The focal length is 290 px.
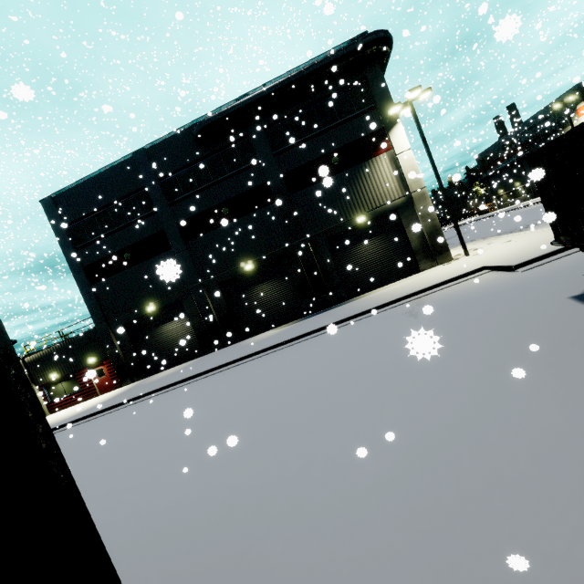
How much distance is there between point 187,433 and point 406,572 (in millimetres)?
3976

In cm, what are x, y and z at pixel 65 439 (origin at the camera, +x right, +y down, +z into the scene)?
(-1087, 707, 1400)

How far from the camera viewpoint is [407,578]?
9.05 ft

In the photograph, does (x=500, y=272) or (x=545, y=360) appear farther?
(x=500, y=272)

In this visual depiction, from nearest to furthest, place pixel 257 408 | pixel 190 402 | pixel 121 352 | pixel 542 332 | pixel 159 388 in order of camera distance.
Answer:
1. pixel 542 332
2. pixel 257 408
3. pixel 190 402
4. pixel 159 388
5. pixel 121 352

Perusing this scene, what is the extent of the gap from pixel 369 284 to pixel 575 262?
10861 millimetres

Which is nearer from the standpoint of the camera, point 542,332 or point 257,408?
point 542,332

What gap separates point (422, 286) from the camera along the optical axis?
45.6 feet

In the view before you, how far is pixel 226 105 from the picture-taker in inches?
754

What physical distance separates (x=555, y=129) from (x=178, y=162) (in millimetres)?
47405

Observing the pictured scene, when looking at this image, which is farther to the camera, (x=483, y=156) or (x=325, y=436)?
(x=483, y=156)

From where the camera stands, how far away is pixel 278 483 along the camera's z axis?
4.80 meters

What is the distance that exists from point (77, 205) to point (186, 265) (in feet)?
30.8

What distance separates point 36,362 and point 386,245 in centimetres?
2789

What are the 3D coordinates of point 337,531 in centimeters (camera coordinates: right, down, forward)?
(55, 290, 354)

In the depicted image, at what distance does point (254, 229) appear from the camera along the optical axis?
19.9 m

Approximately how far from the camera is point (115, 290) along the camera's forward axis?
70.5 ft

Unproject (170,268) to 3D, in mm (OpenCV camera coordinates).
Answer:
(-765, -146, 1834)

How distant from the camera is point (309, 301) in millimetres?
19906

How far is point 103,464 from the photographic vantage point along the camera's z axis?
8.83 metres

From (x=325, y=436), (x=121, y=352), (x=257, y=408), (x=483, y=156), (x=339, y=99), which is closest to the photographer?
(x=325, y=436)

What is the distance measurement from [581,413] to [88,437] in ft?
52.4

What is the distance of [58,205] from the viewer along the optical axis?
70.1ft
